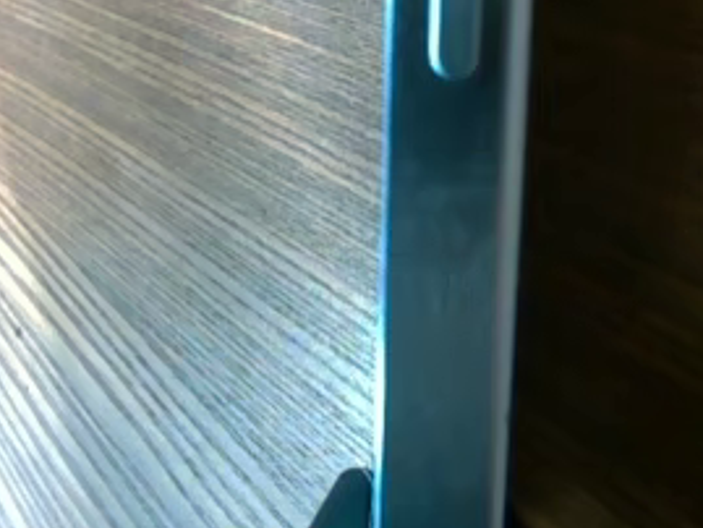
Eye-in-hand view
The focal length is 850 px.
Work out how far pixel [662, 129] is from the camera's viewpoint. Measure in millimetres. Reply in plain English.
I'd say 89 mm.
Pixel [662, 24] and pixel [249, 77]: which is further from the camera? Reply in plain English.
It would be pixel [249, 77].
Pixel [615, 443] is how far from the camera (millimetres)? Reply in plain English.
About 100 mm.
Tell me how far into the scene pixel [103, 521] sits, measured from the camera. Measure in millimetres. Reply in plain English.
Roughly 216 mm.
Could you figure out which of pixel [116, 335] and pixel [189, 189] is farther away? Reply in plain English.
It would be pixel [116, 335].
